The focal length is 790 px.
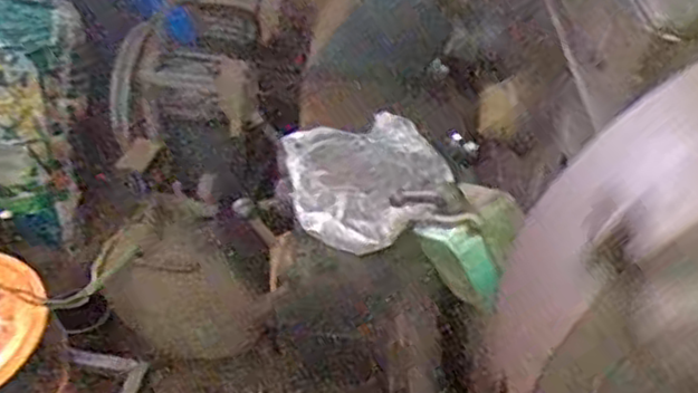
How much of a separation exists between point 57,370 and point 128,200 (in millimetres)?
526

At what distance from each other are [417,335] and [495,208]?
0.486m

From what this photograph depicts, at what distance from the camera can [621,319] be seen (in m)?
0.419

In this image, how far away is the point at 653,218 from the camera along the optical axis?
40.2 centimetres

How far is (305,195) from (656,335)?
0.630 metres

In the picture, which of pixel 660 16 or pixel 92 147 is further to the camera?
pixel 92 147

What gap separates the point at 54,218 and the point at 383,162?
1032 millimetres

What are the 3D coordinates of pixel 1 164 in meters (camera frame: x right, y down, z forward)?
(-0.773, -0.071, 1.750)

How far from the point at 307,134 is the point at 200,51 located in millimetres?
361

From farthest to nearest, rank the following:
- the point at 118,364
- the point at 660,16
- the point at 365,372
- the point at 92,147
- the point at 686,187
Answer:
1. the point at 92,147
2. the point at 118,364
3. the point at 365,372
4. the point at 660,16
5. the point at 686,187

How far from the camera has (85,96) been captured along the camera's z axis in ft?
5.584

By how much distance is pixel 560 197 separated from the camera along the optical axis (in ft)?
1.582

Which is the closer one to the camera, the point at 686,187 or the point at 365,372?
the point at 686,187

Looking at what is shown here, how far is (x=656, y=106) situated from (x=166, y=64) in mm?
1006

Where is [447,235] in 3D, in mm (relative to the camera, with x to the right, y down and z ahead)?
(84, 33, 676)

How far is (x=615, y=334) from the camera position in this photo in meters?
0.431

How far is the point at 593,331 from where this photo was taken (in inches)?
16.91

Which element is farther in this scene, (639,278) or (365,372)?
(365,372)

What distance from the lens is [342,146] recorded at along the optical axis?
105.8 cm

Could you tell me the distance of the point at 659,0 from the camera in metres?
0.544

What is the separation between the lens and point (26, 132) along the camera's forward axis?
68.35 inches

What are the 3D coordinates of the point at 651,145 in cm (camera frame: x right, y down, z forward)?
(16.5, -2.8, 43.0)

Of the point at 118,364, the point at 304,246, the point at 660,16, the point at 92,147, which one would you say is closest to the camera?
the point at 660,16
